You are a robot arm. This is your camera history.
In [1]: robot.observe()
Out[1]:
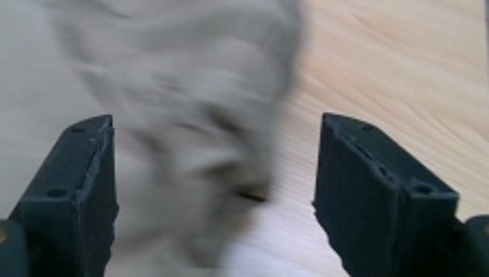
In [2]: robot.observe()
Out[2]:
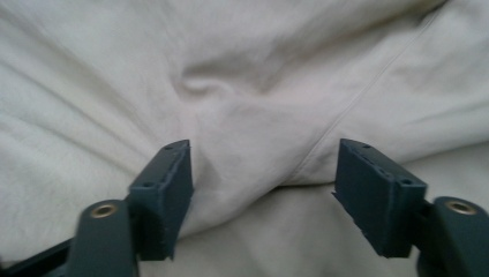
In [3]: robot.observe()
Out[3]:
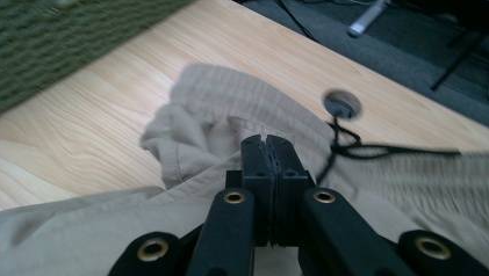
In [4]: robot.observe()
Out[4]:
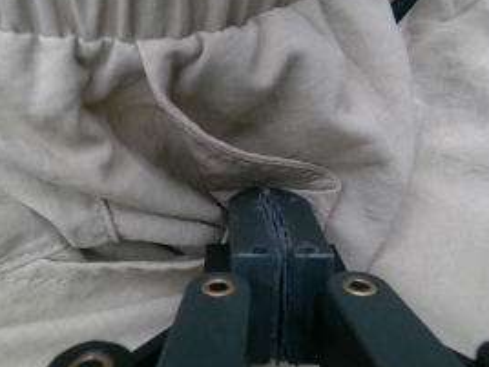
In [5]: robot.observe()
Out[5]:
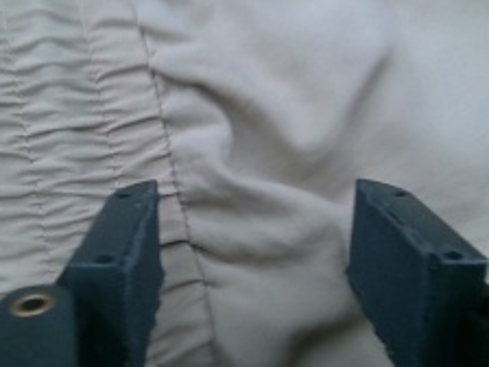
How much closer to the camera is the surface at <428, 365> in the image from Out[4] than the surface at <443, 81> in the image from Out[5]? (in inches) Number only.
6.5

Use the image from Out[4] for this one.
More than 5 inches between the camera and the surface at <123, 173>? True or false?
False.

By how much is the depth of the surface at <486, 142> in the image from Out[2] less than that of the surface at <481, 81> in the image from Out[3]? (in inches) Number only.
48.9

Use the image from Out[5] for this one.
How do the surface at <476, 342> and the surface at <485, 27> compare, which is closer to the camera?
surface at <476, 342>

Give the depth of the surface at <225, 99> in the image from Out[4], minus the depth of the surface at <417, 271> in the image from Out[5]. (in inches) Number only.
0.8

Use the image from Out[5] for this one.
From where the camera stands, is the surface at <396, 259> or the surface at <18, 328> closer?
surface at <18, 328>

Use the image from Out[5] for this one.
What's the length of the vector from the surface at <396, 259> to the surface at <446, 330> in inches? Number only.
0.6

